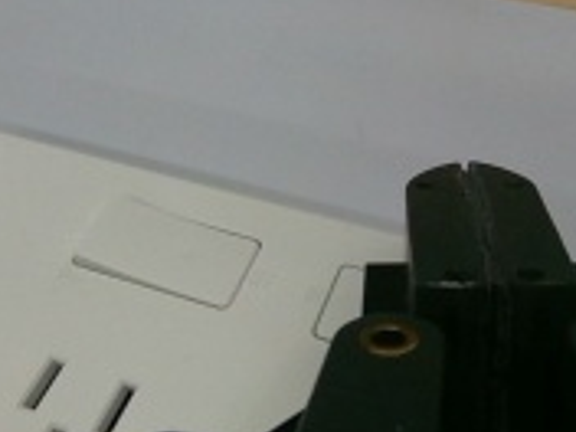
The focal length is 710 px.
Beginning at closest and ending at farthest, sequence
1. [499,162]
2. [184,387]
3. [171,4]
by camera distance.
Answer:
[184,387]
[499,162]
[171,4]

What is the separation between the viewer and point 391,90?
7.01 inches

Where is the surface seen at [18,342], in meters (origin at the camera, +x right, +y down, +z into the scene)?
(-0.041, 0.019, 0.120)

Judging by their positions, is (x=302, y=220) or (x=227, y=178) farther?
(x=227, y=178)

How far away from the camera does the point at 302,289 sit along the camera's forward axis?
0.117 meters

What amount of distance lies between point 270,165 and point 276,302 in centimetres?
5.8

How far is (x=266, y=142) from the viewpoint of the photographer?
17.3 centimetres

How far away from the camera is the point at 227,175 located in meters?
0.169

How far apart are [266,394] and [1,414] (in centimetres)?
3.9

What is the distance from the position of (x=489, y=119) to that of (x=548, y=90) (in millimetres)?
19

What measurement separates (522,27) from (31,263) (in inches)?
5.30

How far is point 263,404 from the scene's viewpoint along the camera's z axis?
10.7 cm

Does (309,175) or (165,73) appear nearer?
(309,175)

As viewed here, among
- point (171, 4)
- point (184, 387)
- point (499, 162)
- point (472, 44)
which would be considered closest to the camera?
point (184, 387)

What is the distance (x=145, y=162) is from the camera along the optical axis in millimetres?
175

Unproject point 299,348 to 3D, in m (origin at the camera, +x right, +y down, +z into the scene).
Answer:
(0.002, 0.020, 0.111)

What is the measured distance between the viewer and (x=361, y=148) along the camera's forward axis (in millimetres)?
168

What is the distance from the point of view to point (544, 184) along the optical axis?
154 mm

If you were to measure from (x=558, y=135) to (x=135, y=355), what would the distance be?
10.7 cm

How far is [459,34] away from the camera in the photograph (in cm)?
18.8

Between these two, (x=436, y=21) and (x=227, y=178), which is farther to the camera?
(x=436, y=21)

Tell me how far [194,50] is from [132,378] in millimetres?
108

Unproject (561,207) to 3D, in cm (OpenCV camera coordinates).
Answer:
(6.0, -0.2, 15.0)
